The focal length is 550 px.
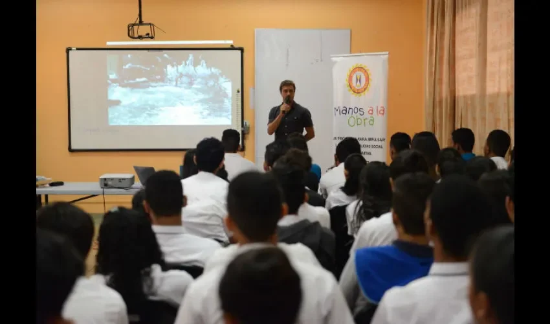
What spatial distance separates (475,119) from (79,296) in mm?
4469

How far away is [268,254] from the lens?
3.32 ft

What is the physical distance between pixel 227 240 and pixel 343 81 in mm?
3568

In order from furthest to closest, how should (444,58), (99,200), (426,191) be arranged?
(99,200)
(444,58)
(426,191)

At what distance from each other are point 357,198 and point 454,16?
349 cm

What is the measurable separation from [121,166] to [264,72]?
209 centimetres

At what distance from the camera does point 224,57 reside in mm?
6488

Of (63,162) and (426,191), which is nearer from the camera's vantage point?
(426,191)

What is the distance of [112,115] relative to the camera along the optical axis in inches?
259

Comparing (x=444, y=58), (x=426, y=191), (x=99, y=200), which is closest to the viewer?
(x=426, y=191)

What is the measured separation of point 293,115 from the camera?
17.4 feet

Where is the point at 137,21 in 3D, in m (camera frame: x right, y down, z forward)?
(-1.64, -1.68, 6.51)

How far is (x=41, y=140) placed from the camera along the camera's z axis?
263 inches

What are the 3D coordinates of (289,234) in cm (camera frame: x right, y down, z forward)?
(6, 28, 207)

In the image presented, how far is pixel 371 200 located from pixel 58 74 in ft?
17.2

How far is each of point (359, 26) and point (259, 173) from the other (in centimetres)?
531

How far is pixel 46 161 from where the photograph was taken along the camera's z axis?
21.9ft

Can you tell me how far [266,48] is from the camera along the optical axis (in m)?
6.49

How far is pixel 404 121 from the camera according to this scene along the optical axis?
22.0 feet

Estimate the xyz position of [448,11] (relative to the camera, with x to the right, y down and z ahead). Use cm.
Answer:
(178, -154, 561)

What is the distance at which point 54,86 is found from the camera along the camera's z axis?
660 cm

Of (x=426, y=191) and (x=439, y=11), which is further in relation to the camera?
(x=439, y=11)
